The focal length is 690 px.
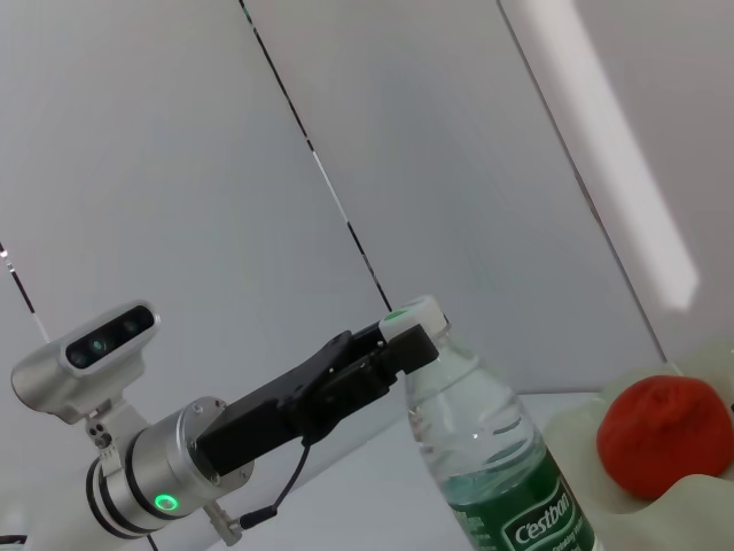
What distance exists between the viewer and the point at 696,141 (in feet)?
1.754

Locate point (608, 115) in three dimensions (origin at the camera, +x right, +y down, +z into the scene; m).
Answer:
(0.197, -0.136, 0.590)

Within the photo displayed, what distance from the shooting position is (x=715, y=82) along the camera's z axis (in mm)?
506

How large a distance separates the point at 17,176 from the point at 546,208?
1.999 feet

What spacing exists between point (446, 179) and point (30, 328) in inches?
20.22

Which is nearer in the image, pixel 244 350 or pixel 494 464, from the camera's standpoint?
pixel 494 464

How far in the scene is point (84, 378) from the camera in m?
0.394

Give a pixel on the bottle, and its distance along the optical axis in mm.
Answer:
(487, 460), 341 mm

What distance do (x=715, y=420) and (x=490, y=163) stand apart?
14.40 inches

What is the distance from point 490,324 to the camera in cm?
83.0

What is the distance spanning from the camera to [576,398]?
726 millimetres

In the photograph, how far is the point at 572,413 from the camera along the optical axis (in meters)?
0.518

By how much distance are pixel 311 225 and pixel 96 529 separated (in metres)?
0.624

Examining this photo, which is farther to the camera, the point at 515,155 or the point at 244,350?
the point at 244,350

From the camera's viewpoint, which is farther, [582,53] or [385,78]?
[385,78]

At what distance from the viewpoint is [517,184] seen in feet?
2.324

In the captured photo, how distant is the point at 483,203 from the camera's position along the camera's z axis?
0.760 meters

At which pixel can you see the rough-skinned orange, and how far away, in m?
(664, 434), 0.441 m

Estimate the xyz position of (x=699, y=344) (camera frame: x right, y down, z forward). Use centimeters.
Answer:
(27.8, 5.8, 60.1)
